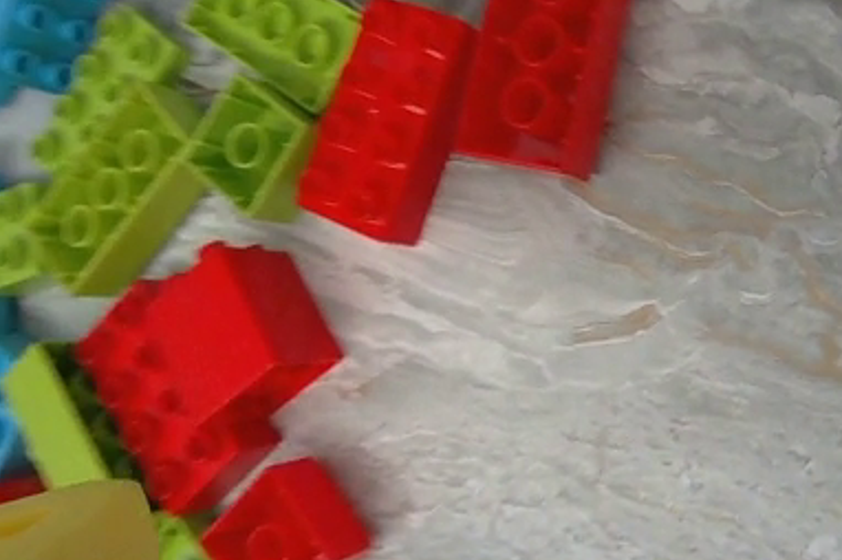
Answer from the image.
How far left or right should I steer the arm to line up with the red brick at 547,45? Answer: Left: 0.001 m.
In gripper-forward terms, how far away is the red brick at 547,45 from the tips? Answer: 0.146 m.
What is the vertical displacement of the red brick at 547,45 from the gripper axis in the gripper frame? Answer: Up: 0.011 m.
